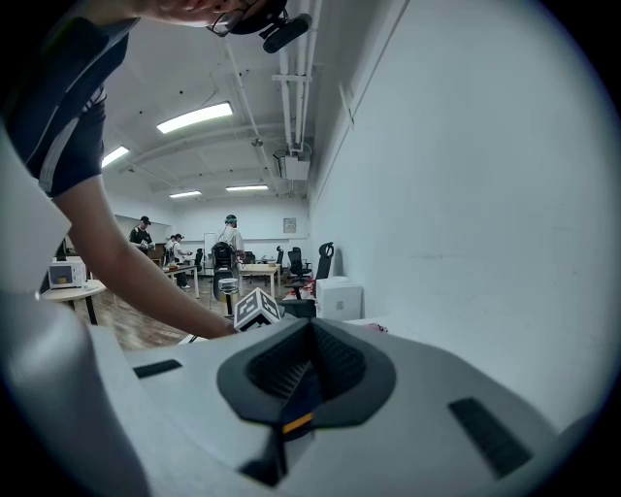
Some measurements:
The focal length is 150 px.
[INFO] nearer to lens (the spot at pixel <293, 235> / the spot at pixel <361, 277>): The spot at pixel <361, 277>
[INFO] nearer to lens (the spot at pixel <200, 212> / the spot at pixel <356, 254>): The spot at pixel <356, 254>
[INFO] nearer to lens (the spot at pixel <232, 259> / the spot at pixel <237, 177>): The spot at pixel <232, 259>
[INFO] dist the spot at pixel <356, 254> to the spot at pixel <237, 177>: 13.8ft
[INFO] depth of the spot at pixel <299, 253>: 14.3ft
